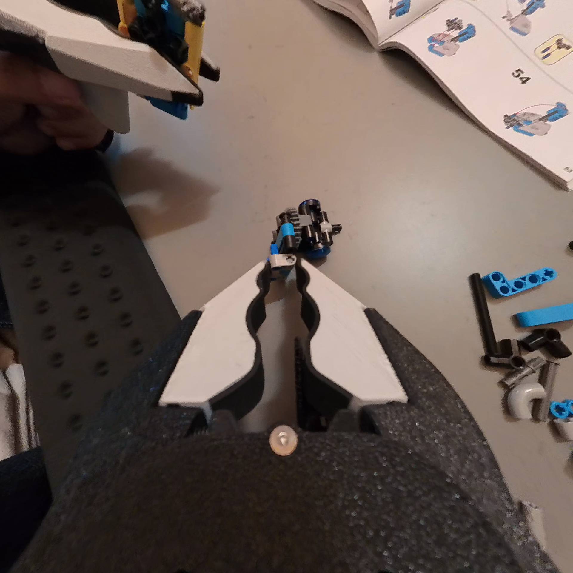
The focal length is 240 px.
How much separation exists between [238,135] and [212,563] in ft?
0.822

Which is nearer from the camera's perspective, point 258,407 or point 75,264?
point 258,407

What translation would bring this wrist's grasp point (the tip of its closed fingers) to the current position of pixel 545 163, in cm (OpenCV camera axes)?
(16.7, -6.4, 0.2)

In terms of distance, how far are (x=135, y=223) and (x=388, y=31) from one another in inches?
10.59

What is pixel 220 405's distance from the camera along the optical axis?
64 mm

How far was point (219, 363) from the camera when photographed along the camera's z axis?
73mm

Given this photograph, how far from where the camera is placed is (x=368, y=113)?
19.4 cm

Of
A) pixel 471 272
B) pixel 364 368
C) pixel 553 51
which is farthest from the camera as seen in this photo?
pixel 553 51

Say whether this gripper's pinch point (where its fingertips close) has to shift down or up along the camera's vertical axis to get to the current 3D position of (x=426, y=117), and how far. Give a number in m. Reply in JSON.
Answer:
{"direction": "up", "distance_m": 0.113}

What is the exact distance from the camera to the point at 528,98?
0.168m

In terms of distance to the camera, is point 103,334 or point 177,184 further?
point 177,184

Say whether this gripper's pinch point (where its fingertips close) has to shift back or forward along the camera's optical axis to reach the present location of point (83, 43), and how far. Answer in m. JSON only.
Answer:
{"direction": "back", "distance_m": 0.043}

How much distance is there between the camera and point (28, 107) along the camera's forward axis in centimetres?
16.5

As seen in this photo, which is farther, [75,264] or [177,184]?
[177,184]

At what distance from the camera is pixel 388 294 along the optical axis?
155mm

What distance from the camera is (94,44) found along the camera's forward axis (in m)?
0.111

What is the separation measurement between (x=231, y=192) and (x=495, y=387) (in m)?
0.219

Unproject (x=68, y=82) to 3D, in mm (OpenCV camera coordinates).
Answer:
(-117, -110, 129)

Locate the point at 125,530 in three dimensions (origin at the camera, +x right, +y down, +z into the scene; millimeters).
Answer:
(-27, 41, 40)

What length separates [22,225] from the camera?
0.193m

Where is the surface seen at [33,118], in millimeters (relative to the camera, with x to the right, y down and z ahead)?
(-180, -120, 171)

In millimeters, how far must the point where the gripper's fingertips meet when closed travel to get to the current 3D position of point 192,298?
79

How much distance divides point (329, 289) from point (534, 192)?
0.531ft

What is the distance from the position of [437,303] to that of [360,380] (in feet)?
0.360

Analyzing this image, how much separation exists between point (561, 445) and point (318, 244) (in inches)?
6.43

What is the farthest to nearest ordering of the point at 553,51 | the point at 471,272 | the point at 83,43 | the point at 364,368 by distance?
the point at 553,51
the point at 471,272
the point at 83,43
the point at 364,368

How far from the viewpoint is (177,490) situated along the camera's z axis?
0.044 meters
